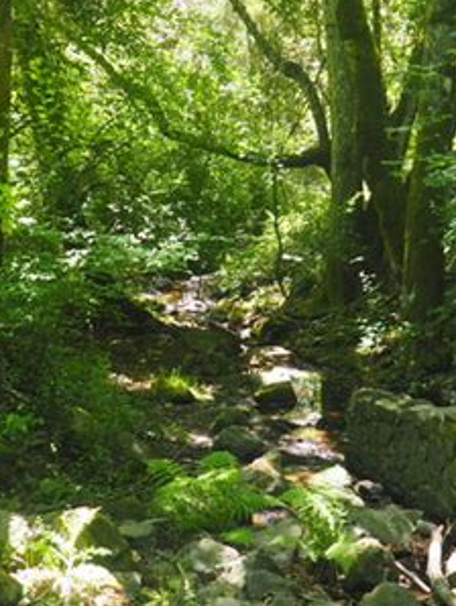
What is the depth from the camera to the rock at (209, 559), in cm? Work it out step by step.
Opposite edges: (182, 558), (243, 558)
Actual size across the view ≈ 34.5 cm
Size in the image = 243 - 182 = 61 px
Focal length ≈ 1010 px
Distance = focal length · actual size / size in the image = 1010 · 34.5 / 61 = 571.2 cm
